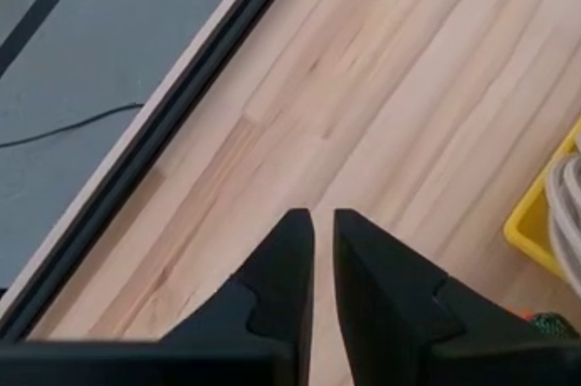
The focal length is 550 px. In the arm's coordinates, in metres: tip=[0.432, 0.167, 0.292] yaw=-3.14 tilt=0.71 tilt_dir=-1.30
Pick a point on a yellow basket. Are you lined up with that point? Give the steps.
Yellow basket: pixel (526, 224)
Spot straight below the gripper: (385, 304)
Gap right in the picture ≈ 0.096 m
Gap up in the picture ≈ 0.048 m
Picture right, in the arm's axes = (cos(yaw), sin(yaw)) = (cos(-3.14), sin(-3.14)) = (-1.000, -0.002)
Picture up, in the arm's axes = (-sin(yaw), cos(yaw)) = (0.002, -1.000)
Move = gap right × picture right + gap up × picture up = 0.096 × (-1.000, -0.002) + 0.048 × (0.002, -1.000) = (-0.096, -0.048) m
Goal = tip + move = (0.432, 0.167) + (-0.096, -0.048) = (0.336, 0.119) m
Length of the move = √((-0.096)² + (-0.048)²) = 0.107 m
Lined up (within 0.02 m)? 0.107 ≥ 0.02, so no
